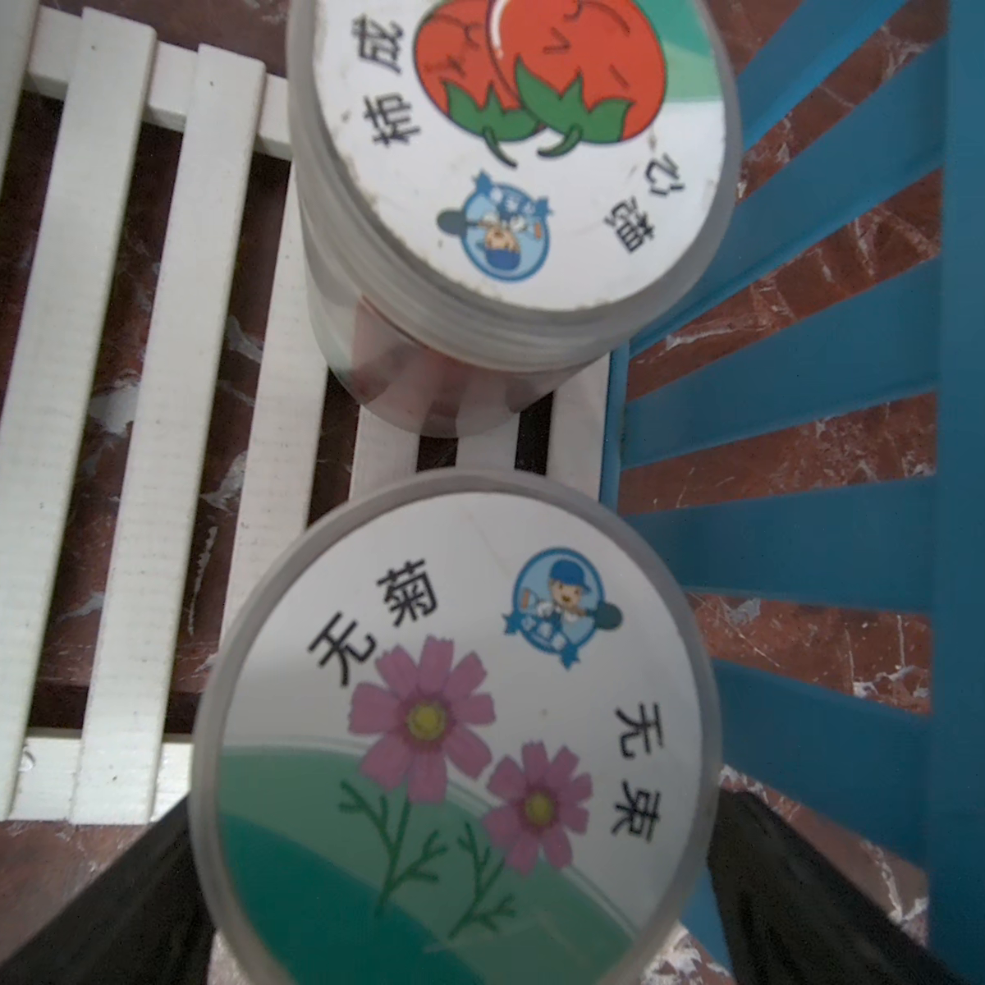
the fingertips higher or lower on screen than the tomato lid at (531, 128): lower
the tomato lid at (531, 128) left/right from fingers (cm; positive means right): 1
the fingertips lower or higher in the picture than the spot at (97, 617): lower
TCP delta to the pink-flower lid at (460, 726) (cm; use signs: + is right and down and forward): 0, -2, 0
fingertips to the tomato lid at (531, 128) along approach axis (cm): 5
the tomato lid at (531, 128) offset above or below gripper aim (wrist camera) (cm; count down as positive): -10
